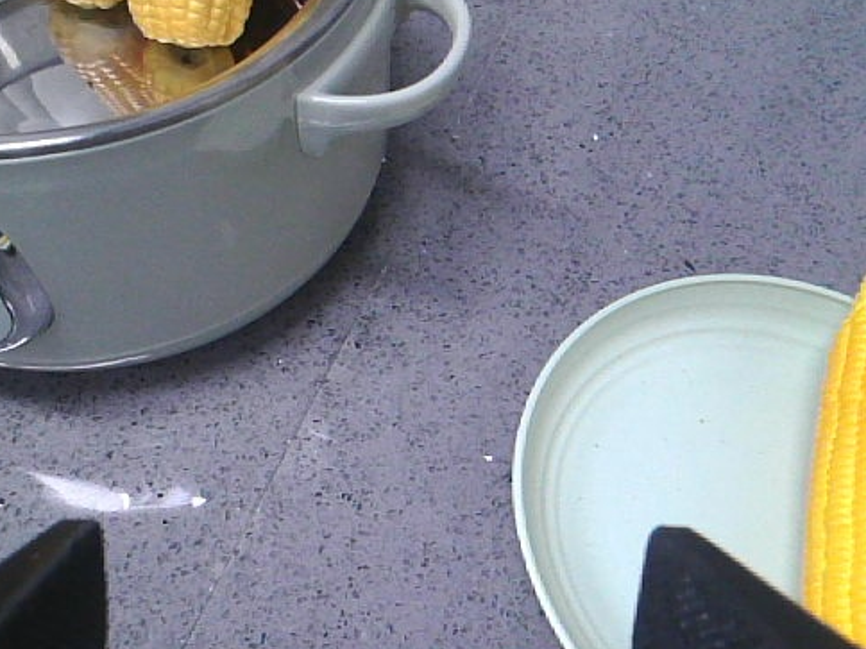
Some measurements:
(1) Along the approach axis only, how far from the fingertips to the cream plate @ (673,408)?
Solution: 8.8 in from the fingertips.
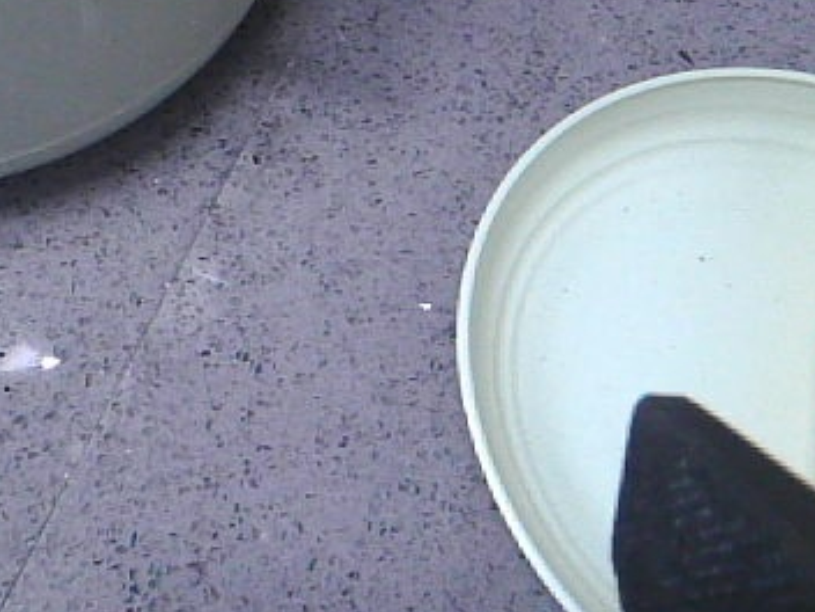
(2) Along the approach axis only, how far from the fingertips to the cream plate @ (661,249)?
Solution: 8.7 in from the fingertips.
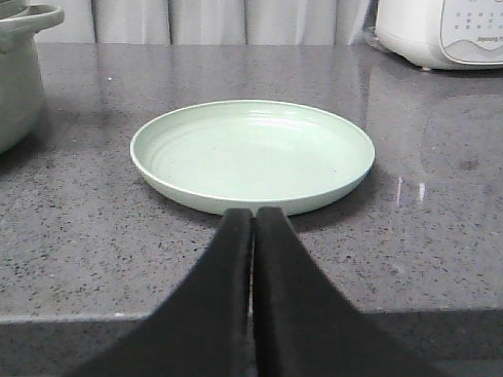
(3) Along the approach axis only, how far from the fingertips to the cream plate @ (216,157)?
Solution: 11.7 in from the fingertips.
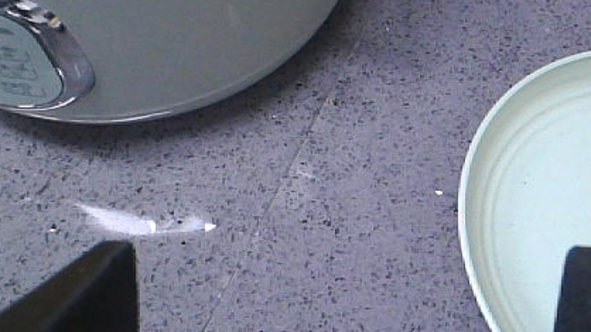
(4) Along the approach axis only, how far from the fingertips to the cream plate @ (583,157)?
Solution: 8.7 in from the fingertips.
